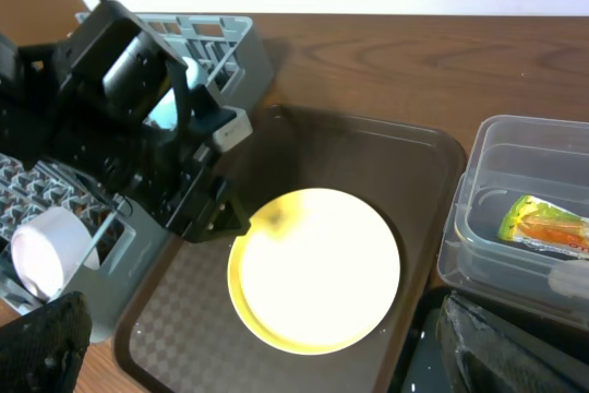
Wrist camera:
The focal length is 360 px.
Q: I'm aiming for the snack wrapper: left or right from here?
A: Confirmed: right.
Q: How big a vertical shift, in the gripper's own frame, aims the gripper at the brown tray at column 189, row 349, in centimeters? A rough figure will do.
A: Jog 25cm down.
Q: which way to nudge the arm for the small white cup at column 50, row 241, left or right
A: Going by the photo, left.
Q: How far away along the pointing direction is the small white cup at column 50, row 241 from the gripper fingertips, in centimeters? A rough figure will do.
A: Roughly 26cm.
Q: If the hand keeps moving straight where it points, how far until the fingertips are level with the snack wrapper, in centimeters? A rough figure will do.
A: Close to 21cm.
